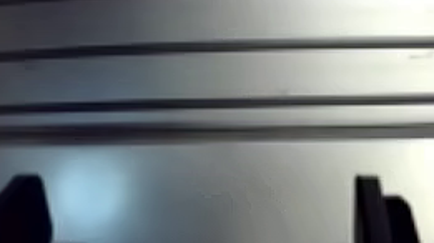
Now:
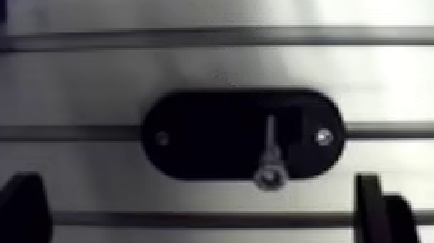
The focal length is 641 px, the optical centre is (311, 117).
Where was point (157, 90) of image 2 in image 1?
out of view
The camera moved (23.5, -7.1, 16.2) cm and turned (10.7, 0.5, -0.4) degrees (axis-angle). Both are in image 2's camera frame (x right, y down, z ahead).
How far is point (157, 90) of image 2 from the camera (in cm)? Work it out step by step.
Match in image 1: out of view, so can't triangulate
Depth ≈ 32.4 cm
